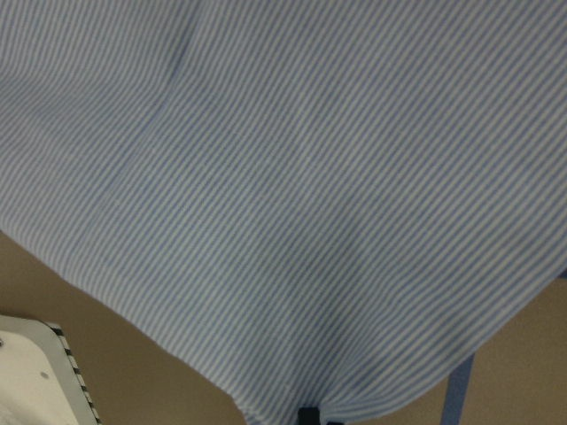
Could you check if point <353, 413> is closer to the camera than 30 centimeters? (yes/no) Yes.
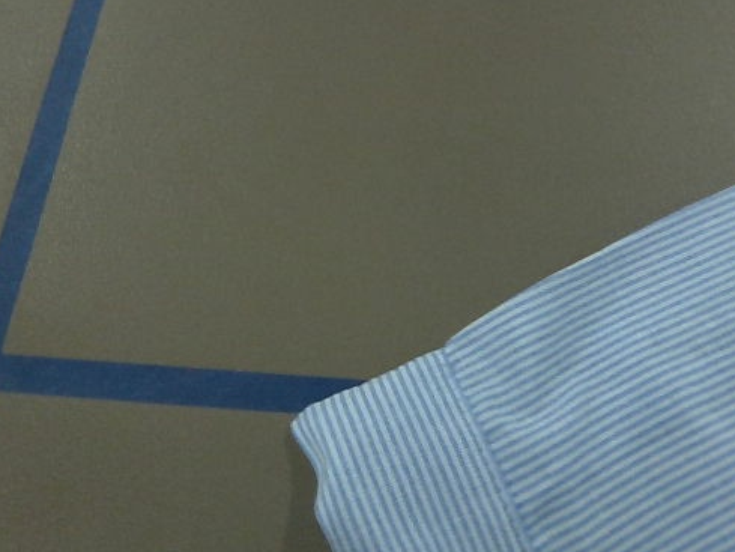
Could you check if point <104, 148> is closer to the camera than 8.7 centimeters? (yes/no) No.
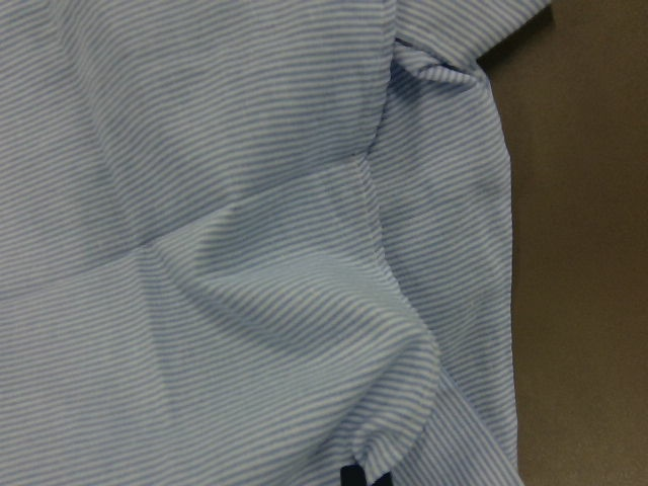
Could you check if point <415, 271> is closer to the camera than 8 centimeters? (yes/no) No.
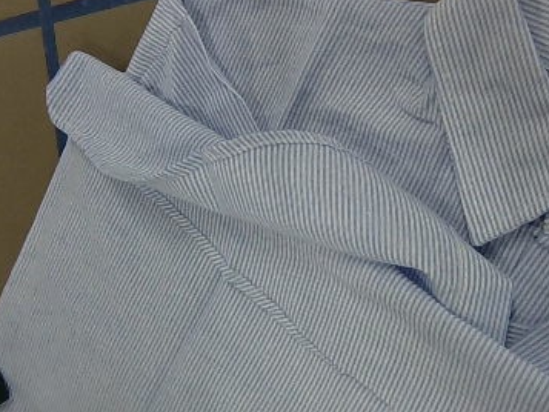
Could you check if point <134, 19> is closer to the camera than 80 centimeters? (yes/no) Yes.
